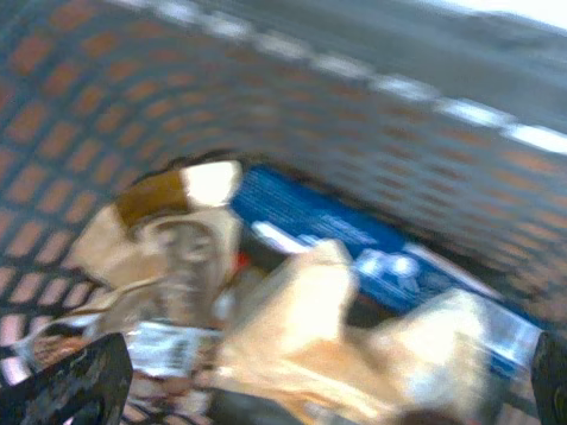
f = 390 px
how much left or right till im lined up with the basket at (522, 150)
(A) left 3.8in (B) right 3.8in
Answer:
(B) right 3.8in
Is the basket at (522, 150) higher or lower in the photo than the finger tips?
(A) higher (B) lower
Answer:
(A) higher
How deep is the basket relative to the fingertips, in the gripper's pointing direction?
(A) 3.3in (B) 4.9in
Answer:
(B) 4.9in
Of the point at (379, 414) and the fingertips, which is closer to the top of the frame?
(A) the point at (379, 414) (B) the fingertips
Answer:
(B) the fingertips
